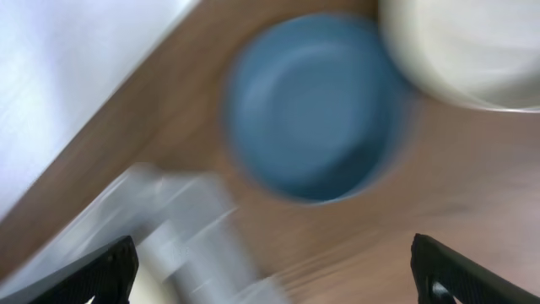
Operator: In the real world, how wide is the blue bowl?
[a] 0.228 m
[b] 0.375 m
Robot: a
